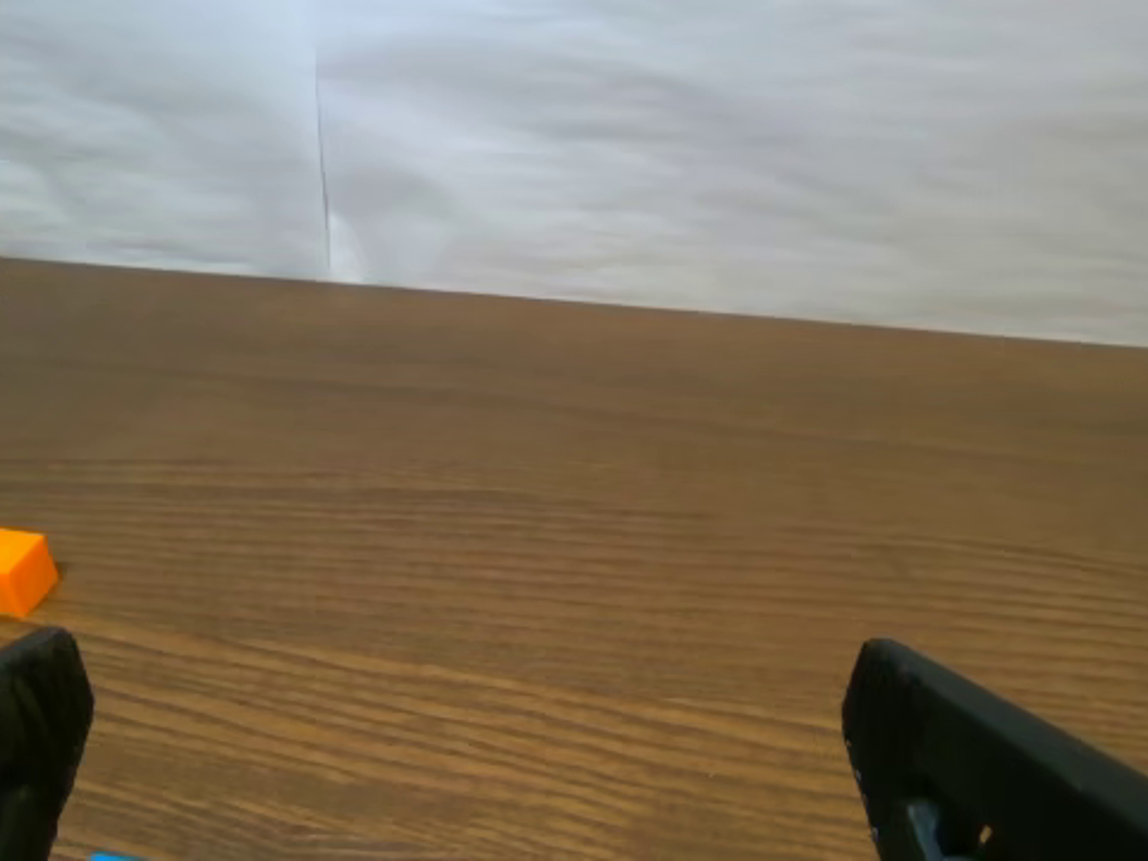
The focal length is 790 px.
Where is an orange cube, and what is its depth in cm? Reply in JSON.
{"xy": [3, 570], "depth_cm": 32.9}
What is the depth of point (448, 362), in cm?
54.7
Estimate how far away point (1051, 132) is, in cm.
51.7
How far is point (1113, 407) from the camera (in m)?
0.51
